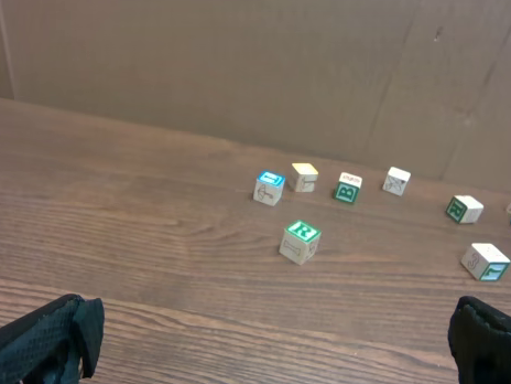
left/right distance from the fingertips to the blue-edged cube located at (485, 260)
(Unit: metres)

right by 0.25

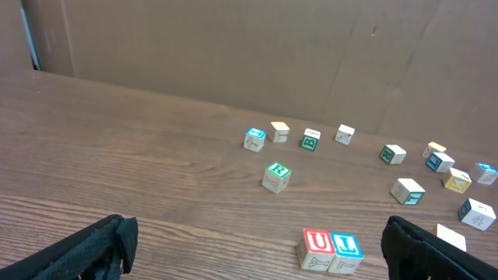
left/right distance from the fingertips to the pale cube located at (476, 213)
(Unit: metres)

right by 0.34

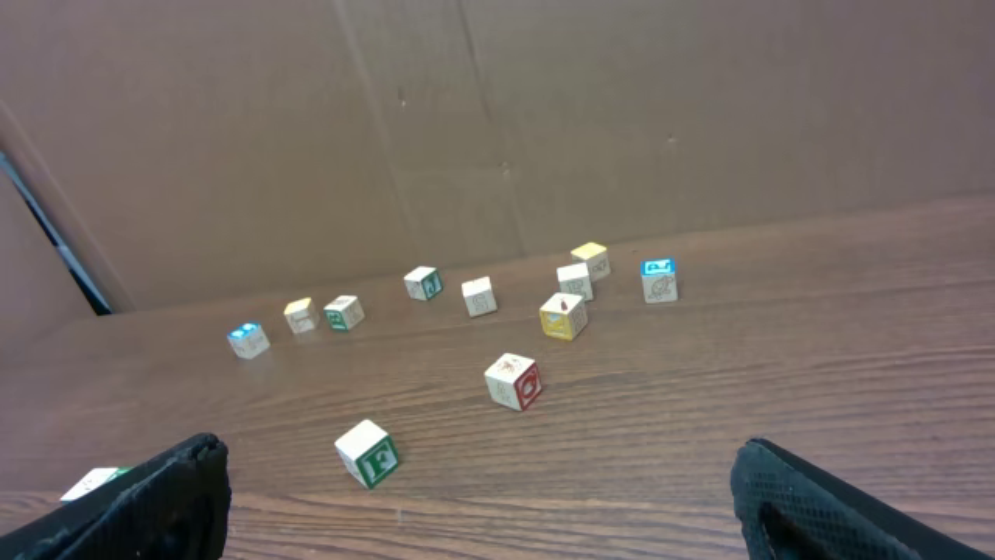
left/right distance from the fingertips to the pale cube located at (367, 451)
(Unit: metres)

left by 0.09

